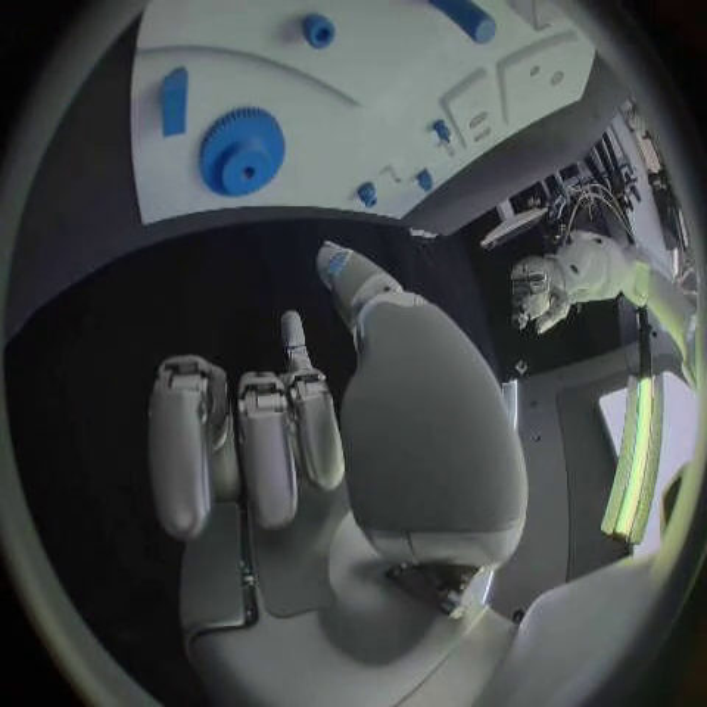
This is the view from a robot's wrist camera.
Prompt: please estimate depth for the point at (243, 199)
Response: 14.8 centimetres

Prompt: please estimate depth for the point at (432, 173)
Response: 24.0 centimetres

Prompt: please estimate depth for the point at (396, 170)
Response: 21.0 centimetres

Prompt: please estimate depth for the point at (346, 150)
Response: 15.3 centimetres

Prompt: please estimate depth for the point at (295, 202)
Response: 19.2 centimetres

